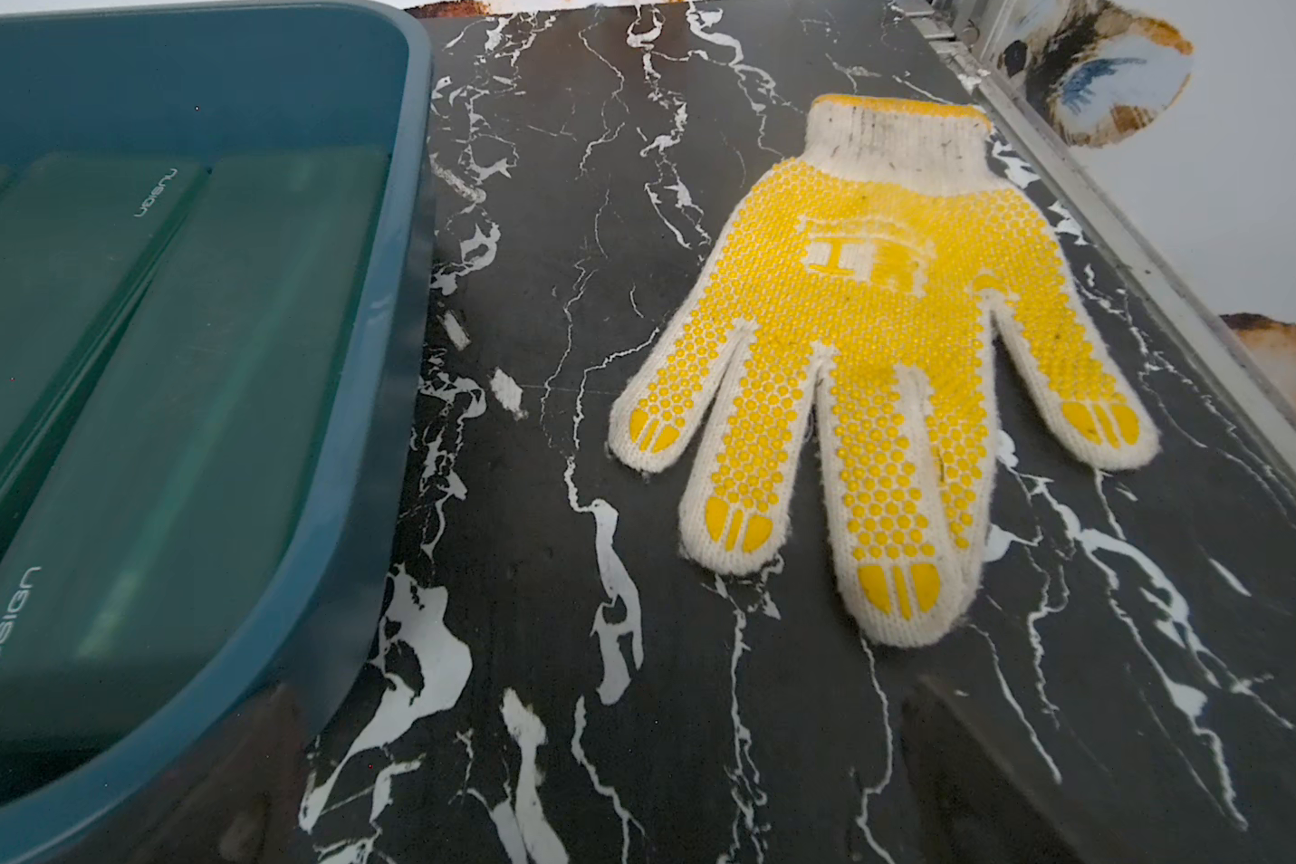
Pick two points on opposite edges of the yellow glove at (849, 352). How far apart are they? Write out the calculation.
Actual size ≈ 13.4 cm
Edges: (732, 214), (988, 516)
Apparent size = sqrt((988 - 732)^2 + (516 - 214)^2) = 396 px
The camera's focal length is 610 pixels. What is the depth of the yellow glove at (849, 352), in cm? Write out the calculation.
Depth = focal length * actual size / apparent size = 610 * 13.4 / 396 = 20.6 cm
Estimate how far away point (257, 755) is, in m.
0.081
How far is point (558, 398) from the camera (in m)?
0.206
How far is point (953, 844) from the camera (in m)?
0.084
